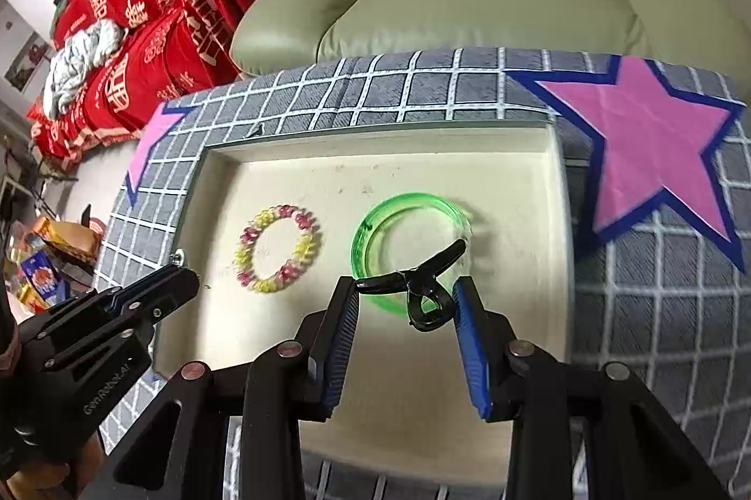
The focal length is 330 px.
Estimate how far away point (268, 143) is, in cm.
24.8
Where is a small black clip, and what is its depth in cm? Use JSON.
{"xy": [419, 282], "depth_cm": 12.4}
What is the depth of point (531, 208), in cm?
20.0
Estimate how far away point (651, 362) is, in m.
0.143
